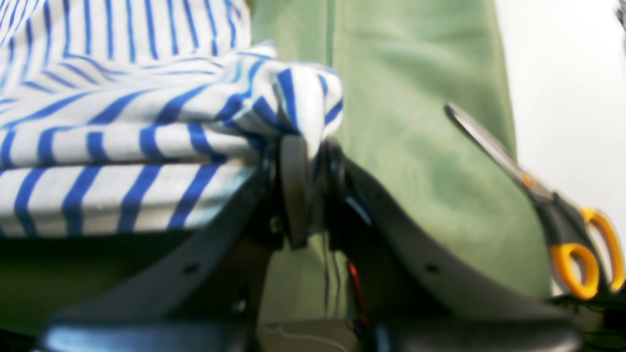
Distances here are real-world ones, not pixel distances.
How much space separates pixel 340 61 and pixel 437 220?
6.57 inches

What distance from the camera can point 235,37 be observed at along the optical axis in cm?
22.8

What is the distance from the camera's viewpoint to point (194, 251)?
6.4 cm

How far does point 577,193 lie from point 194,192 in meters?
0.322

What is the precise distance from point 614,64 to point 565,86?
0.079m

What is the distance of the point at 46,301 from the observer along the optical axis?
182 millimetres

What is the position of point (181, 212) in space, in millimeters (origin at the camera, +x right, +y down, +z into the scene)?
(-77, 21, 156)

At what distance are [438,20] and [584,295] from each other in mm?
279

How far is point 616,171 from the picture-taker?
0.252 meters

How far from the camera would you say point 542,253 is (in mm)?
223

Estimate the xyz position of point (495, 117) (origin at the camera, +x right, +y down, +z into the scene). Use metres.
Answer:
(0.171, -0.056, 0.252)

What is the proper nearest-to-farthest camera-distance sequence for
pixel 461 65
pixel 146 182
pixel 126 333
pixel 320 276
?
pixel 126 333, pixel 146 182, pixel 320 276, pixel 461 65

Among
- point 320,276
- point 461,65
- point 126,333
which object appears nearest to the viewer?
point 126,333

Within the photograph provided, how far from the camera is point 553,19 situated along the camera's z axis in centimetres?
29.3

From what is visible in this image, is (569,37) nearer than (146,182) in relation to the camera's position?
No

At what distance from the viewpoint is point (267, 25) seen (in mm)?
254

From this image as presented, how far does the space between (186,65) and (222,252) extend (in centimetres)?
19.6

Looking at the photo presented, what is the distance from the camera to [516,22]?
11.25 inches

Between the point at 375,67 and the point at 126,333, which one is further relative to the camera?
the point at 375,67

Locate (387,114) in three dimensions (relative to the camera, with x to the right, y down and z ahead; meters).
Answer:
(0.067, -0.057, 0.244)

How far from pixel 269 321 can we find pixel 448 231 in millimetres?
157

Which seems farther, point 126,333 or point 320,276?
point 320,276

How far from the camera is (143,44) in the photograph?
21.8 centimetres
